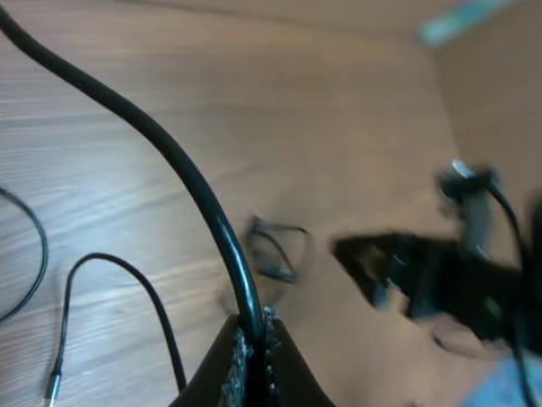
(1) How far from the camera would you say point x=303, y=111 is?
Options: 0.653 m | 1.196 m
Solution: 0.653 m
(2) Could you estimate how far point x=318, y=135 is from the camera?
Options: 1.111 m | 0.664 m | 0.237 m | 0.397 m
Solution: 0.664 m
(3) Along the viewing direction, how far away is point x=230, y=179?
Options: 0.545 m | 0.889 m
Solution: 0.545 m
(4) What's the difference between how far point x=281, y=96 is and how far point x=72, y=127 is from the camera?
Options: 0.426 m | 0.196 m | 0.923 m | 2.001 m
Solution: 0.196 m
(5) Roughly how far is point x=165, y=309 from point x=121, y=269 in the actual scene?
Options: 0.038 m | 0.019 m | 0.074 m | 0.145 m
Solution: 0.074 m
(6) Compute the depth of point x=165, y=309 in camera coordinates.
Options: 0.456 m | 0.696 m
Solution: 0.456 m
